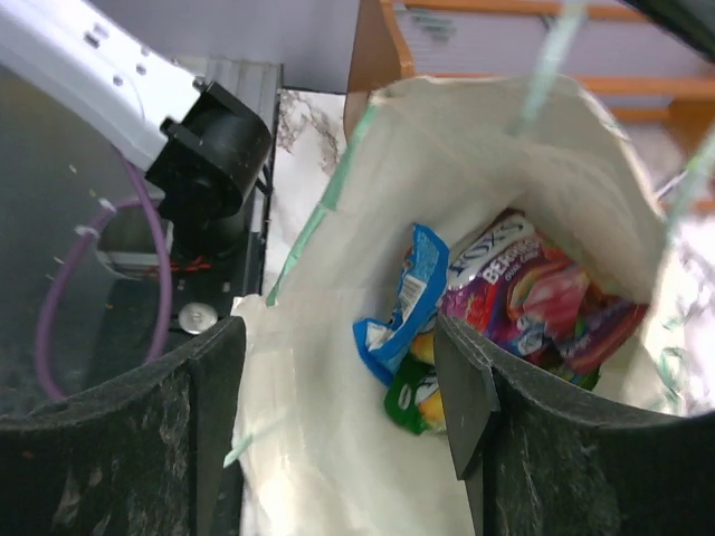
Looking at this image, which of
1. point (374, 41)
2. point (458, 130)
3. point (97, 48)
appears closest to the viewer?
point (458, 130)

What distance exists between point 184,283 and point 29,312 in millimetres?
121

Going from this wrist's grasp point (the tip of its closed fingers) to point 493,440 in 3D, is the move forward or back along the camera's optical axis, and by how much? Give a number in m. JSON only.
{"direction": "back", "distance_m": 0.061}

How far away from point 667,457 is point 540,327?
255 mm

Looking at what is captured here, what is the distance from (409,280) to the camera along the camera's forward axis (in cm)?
30.2

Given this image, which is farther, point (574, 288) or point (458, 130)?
point (574, 288)

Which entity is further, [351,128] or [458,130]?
[351,128]

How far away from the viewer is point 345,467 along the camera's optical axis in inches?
10.53

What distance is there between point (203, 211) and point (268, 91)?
288mm

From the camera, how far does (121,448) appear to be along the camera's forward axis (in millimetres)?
68

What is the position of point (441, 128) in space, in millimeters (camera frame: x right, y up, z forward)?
(42, 71, 222)

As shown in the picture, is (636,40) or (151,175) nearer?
(151,175)

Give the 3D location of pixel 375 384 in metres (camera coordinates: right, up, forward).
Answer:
(0.012, -0.083, 0.320)

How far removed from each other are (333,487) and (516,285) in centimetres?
17.5

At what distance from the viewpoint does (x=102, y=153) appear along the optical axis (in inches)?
17.71

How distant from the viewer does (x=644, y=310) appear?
0.973ft

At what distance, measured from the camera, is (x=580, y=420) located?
0.196 feet

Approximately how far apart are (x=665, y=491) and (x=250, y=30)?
610 millimetres

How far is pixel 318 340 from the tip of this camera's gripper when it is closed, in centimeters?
13.9

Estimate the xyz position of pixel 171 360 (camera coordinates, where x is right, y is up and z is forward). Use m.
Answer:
(-0.044, -0.021, 0.102)

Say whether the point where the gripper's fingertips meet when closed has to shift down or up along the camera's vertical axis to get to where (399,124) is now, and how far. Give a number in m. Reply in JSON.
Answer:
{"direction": "up", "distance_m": 0.086}

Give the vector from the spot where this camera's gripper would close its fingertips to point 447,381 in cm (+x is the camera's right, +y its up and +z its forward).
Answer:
(3.2, -1.4, -2.1)

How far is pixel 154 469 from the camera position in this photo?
0.080m

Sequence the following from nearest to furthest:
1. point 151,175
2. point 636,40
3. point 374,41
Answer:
point 151,175, point 374,41, point 636,40

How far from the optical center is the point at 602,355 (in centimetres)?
28.5

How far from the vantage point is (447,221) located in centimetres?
33.1

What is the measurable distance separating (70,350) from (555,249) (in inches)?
14.93
